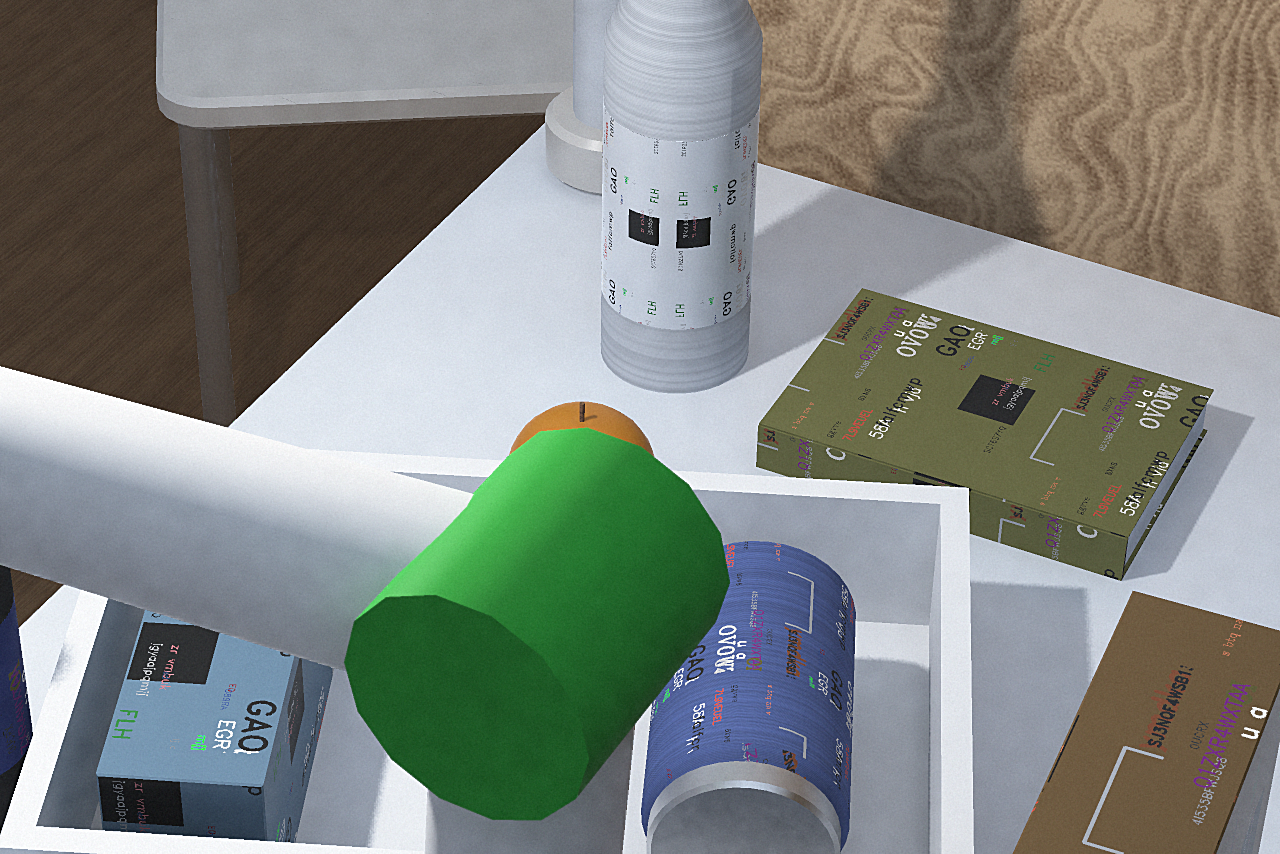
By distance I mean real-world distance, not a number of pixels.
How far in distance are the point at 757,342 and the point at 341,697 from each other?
33.7 centimetres

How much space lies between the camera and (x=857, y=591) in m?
1.443

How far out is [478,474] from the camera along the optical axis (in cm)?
142.0

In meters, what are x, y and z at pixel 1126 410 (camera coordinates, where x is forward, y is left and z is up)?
(1.546, -0.238, 0.008)

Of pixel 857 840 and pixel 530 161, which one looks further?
pixel 530 161

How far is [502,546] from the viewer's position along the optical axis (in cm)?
59.7

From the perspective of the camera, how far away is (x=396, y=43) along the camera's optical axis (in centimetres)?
258.5

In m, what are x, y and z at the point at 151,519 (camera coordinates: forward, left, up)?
(0.642, 0.099, -0.019)

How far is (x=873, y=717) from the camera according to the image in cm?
140.3

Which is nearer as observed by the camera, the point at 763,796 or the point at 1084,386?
the point at 763,796

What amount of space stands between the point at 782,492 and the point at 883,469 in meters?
0.113

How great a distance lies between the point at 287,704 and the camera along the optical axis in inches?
50.82

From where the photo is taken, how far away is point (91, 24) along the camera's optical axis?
11.474 ft

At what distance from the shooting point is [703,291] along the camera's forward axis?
5.112 feet

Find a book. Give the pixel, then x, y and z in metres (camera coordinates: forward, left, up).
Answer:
(990, 428), at (1.533, -0.170, -0.001)

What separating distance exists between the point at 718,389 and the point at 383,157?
1.743 meters

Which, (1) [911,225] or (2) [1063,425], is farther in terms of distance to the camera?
(1) [911,225]

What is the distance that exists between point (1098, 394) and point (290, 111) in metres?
1.117
